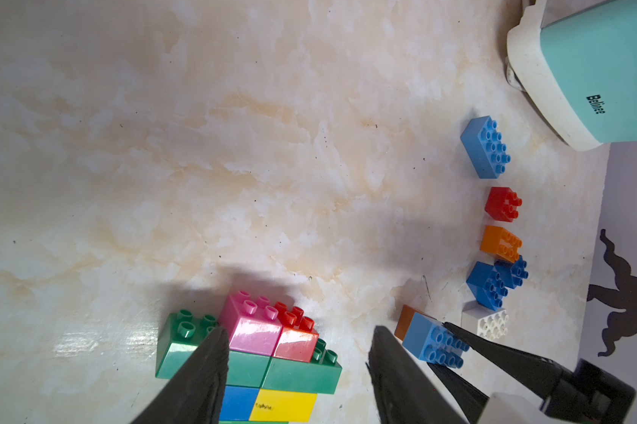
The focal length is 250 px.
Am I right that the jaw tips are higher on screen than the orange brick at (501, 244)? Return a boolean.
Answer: False.
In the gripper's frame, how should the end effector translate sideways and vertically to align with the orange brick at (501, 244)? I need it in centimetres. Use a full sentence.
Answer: It's 25.3 cm to the right and 9.8 cm down in the gripper's frame.
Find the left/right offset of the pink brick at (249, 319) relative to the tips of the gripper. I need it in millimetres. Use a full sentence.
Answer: To be in line with the pink brick at (249, 319), the fingertips should slide 28 mm to the left.
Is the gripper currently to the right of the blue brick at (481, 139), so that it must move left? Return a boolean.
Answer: false
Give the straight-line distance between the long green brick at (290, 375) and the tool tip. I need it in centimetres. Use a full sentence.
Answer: The Euclidean distance from the gripper fingertips to the long green brick at (290, 375) is 9.4 cm.
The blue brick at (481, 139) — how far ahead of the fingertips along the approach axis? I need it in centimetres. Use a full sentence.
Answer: Measured along the approach axis, the fingertips are short of the blue brick at (481, 139) by 21.3 cm.
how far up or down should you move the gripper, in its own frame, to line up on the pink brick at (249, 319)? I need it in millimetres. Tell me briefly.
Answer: Go 42 mm down.
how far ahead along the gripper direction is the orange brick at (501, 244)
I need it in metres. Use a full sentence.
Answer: To be level with the orange brick at (501, 244), the gripper must still advance 0.192 m.
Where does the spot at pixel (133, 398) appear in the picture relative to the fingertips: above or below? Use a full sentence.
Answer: In the picture, the spot at pixel (133, 398) is below the fingertips.
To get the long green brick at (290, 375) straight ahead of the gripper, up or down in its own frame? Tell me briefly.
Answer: Go down.
